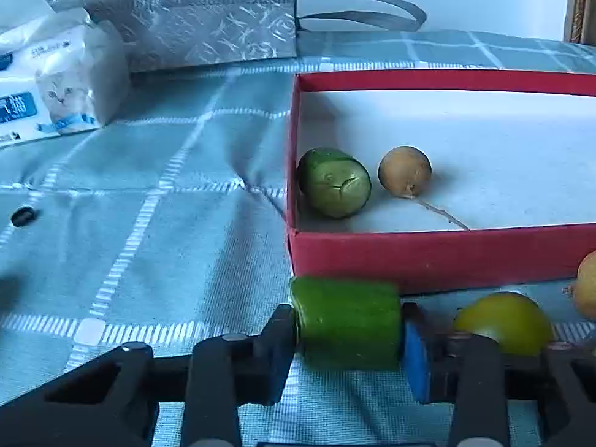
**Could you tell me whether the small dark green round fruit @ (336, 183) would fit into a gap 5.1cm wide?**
Yes

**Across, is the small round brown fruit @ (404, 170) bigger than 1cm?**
Yes

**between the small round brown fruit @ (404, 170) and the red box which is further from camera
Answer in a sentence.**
That would be the small round brown fruit.

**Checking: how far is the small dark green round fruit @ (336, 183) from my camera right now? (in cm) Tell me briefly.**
21.5cm.

